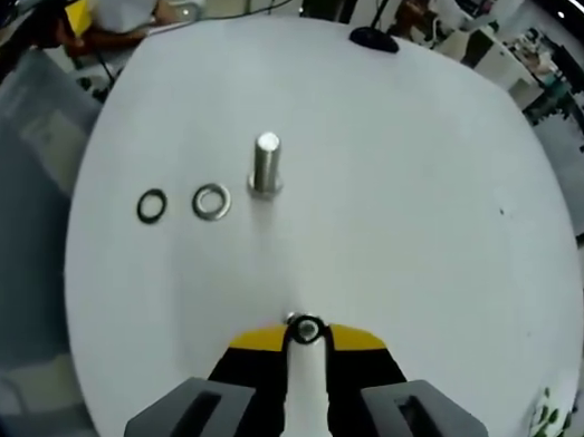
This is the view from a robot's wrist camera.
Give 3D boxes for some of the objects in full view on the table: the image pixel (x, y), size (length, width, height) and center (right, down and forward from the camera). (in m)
- silver metal bolt: [265, 182], [0.028, 0.019, 0.066], [-0.022, -0.038, 0.186] m

